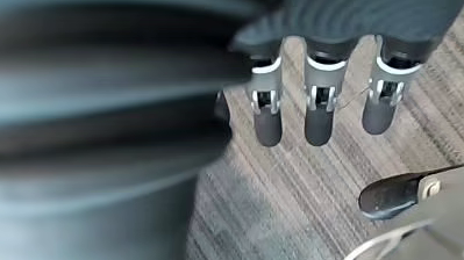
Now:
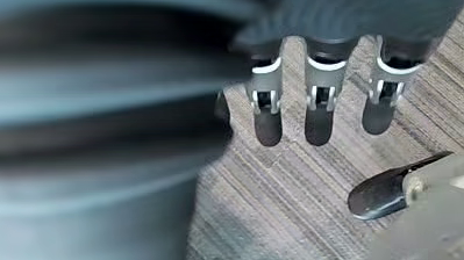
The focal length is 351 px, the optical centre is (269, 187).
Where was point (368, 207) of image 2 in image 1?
[377, 206]
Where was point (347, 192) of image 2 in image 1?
[359, 188]
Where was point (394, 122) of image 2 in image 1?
[420, 128]
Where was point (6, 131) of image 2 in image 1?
on the gripper
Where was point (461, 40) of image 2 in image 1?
out of view
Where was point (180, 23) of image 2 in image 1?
on the gripper
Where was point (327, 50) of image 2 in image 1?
on the gripper
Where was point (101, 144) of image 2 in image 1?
on the gripper
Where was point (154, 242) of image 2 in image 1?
on the gripper
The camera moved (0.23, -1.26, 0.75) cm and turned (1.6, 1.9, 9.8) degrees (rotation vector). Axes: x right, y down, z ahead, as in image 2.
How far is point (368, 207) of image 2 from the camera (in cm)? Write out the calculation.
Match in image 1: (377, 206)
Lens distortion: small
Without the rotation = (377, 206) rotated by (-1.6, -1.9, -9.8) degrees = (367, 198)
Shift in y = 198 - 207 = -9 px, too small to triangulate
Depth ≈ 52.3 cm
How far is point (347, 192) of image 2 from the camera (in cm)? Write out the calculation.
Match in image 1: (359, 188)
Lens distortion: small
Without the rotation = (359, 188) rotated by (-1.6, -1.9, -9.8) degrees = (346, 183)
Shift in y = 183 - 192 = -9 px, too small to triangulate
Depth ≈ 55.1 cm
